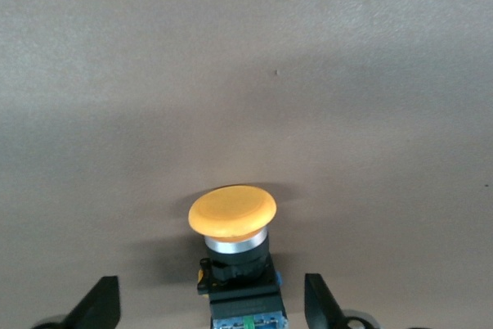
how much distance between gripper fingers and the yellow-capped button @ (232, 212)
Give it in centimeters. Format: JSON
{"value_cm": 5.1}
